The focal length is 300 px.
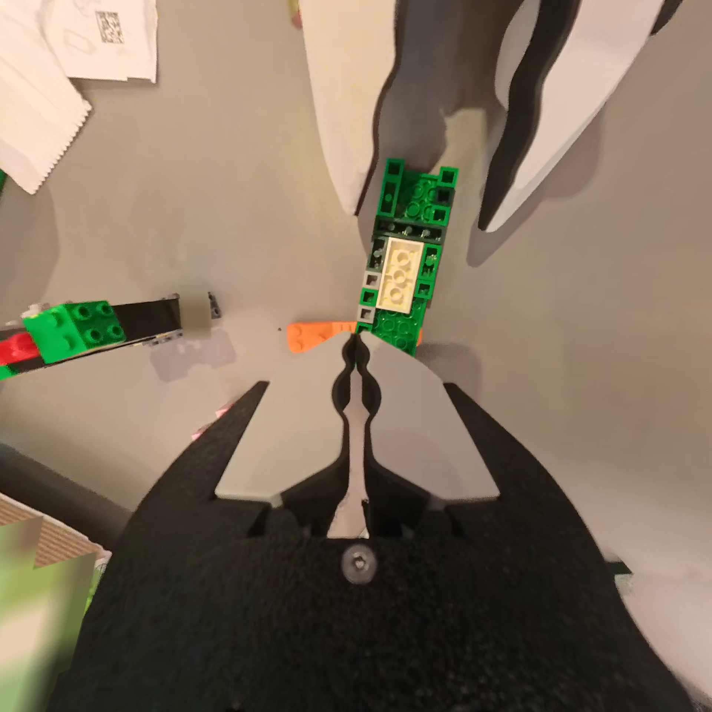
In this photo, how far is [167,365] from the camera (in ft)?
0.616

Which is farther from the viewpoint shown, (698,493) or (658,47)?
(698,493)

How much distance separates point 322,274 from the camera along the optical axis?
16.3cm

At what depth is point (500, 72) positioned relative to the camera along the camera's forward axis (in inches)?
4.98

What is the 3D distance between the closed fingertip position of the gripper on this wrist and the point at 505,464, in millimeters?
88

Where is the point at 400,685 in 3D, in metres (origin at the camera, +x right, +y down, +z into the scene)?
(0.006, 0.042, 0.038)

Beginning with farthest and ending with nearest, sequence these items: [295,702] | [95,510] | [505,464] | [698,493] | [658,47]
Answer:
1. [95,510]
2. [698,493]
3. [658,47]
4. [505,464]
5. [295,702]

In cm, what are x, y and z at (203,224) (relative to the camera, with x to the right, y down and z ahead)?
(-8.3, -7.2, 16.3)

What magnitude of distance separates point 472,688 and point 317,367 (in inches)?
3.17

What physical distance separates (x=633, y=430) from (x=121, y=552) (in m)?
0.224

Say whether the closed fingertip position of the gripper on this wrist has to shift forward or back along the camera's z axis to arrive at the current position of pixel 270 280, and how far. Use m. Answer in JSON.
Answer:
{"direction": "forward", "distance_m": 0.023}

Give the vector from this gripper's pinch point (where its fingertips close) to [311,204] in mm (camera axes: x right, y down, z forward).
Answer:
(-23, -69, 11)

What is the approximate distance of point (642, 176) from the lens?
13.5cm

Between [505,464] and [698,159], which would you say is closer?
[505,464]

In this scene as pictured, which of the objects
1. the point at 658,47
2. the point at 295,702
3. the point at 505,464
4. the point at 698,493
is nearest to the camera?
the point at 295,702

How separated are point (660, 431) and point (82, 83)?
35.4cm

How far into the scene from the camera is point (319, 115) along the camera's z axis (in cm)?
8.8

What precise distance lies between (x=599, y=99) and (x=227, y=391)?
204mm

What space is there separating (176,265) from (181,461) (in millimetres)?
141

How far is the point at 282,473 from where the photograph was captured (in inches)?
2.68

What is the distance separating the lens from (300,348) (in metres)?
0.163

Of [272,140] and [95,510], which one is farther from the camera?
[95,510]

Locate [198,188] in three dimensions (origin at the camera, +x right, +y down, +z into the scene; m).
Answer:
(-0.084, -0.089, 0.159)

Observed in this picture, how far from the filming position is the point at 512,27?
4.47 inches

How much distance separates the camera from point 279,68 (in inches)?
5.54

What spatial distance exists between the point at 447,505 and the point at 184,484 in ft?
0.186

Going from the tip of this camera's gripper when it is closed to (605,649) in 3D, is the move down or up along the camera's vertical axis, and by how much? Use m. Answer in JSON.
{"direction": "down", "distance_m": 0.049}
